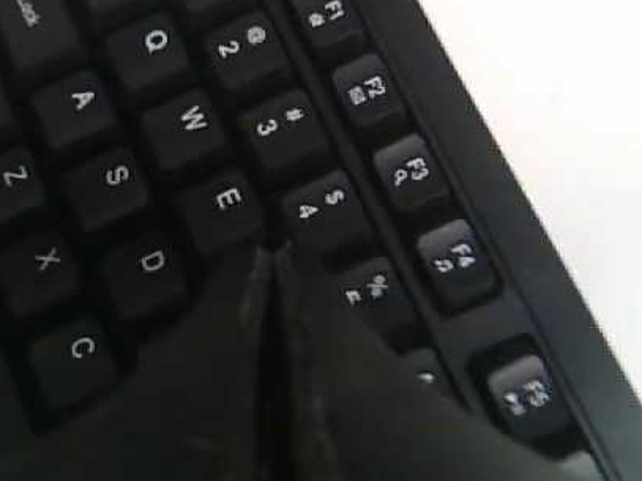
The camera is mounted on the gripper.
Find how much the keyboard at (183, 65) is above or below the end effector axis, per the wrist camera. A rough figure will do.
29 mm up.
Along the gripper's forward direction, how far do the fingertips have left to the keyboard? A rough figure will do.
Approximately 56 mm.
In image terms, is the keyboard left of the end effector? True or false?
True.
